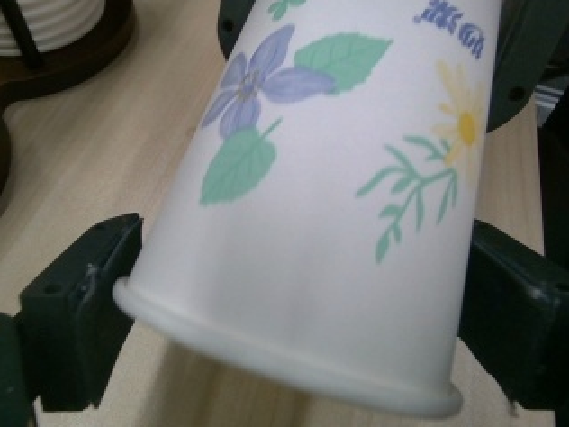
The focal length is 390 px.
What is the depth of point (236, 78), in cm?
6.3
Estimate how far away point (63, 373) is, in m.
0.065
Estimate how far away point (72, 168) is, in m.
0.156
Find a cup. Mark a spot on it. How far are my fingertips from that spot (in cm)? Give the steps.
Where the fingertips would meet: at (282, 237), depth ≈ 11.4 cm
Cup: at (298, 276), depth ≈ 4.8 cm
Forward = object depth - fingertip depth = 4.8 - 11.4 = -6.6 cm
Right of the fingertips ≈ -0.4 cm
Down from the fingertips ≈ 0.0 cm
Total distance = √(forward² + right² + down²) = √((-6.6)² + (-0.4)² + 0.0²) = 6.6 cm
